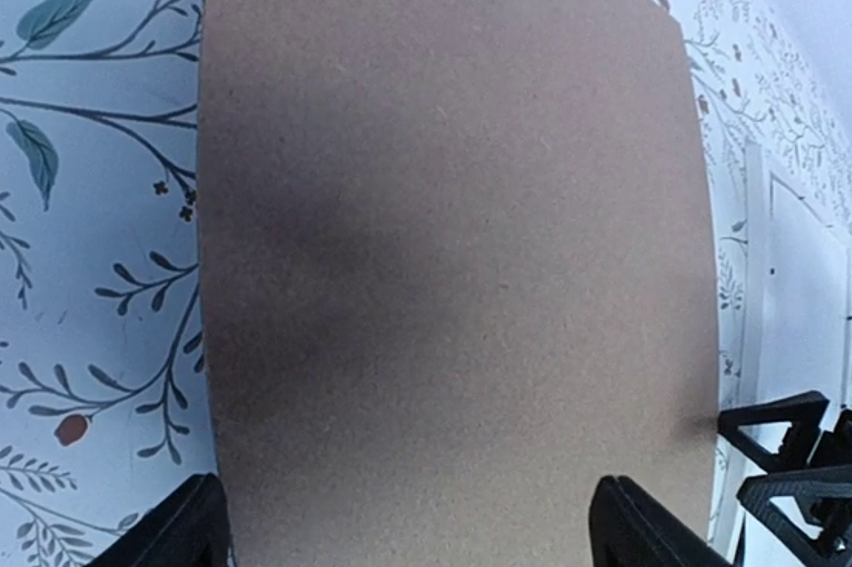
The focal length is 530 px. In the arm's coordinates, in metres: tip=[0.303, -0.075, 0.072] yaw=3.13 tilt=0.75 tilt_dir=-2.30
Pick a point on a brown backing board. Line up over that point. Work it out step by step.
Brown backing board: pixel (461, 276)
Spot straight below the gripper: (309, 440)
Error right in the picture ≈ 0.056 m
Error up in the picture ≈ 0.048 m
Picture right, in the arm's axes = (cos(yaw), sin(yaw)) = (cos(3.13), sin(3.13)) = (-1.000, 0.012)
Picture up, in the arm's axes = (-sin(yaw), cos(yaw)) = (-0.012, -1.000)
Move = error right × picture right + error up × picture up = 0.056 × (-1.000, 0.012) + 0.048 × (-0.012, -1.000) = (-0.057, -0.047) m
Goal = tip + move = (0.303, -0.075) + (-0.057, -0.047) = (0.246, -0.122) m
Distance to move = √((-0.057)² + (-0.047)²) = 0.074 m
Already lined up (within 0.02 m)? 0.074 ≥ 0.02, so no
